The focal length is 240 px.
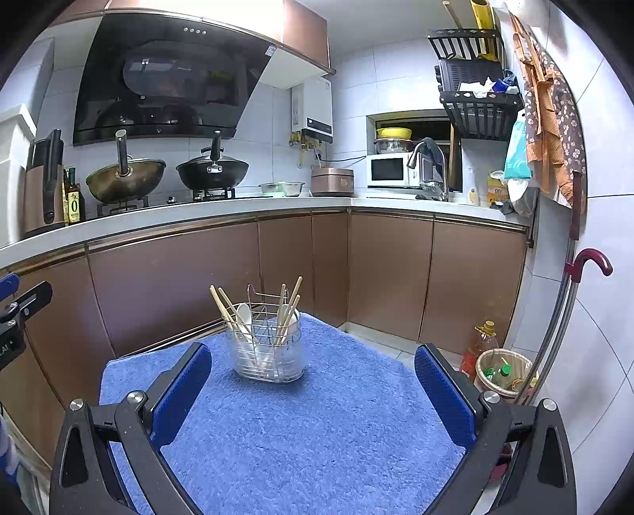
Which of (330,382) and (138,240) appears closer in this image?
(330,382)

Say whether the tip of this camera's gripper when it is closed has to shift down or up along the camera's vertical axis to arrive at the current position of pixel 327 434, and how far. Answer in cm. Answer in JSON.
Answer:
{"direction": "down", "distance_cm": 20.7}

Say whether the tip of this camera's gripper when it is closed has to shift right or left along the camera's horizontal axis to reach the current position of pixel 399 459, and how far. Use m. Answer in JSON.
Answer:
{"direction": "right", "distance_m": 0.120}

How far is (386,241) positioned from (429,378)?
1129mm

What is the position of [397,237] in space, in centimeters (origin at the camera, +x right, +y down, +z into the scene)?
(40.3, -18.6, 111.0)

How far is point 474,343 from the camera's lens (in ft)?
2.765

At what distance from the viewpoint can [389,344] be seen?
4.220 feet

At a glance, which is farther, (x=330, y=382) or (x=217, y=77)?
(x=217, y=77)

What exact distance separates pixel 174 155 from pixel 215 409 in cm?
117.0

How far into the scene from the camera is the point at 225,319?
41.7 centimetres

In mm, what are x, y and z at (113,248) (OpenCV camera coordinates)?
(-497, -67, 451)

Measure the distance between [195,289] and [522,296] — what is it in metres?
1.225

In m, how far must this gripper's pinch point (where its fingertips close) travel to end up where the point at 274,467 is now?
0.265

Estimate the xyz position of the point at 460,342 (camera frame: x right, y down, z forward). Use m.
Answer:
(0.716, 0.323, 1.002)

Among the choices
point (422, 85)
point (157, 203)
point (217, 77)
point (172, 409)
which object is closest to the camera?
point (172, 409)

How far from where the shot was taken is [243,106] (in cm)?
101.7

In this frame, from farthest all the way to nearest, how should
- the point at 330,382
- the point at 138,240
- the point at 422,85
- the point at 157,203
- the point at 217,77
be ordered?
the point at 422,85, the point at 157,203, the point at 217,77, the point at 138,240, the point at 330,382

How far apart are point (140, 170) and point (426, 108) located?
170.2cm

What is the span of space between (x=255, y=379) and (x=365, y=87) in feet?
6.629

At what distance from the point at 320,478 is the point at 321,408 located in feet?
0.451

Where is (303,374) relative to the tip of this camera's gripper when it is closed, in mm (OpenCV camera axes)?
(-22, 161, 328)

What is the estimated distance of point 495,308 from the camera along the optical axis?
33.71 inches

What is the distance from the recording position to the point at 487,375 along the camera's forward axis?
603 millimetres

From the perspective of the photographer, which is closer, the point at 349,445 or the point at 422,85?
the point at 349,445

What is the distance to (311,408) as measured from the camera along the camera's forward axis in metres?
0.370

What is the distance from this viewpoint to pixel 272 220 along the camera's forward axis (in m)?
0.854

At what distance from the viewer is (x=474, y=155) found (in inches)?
44.83
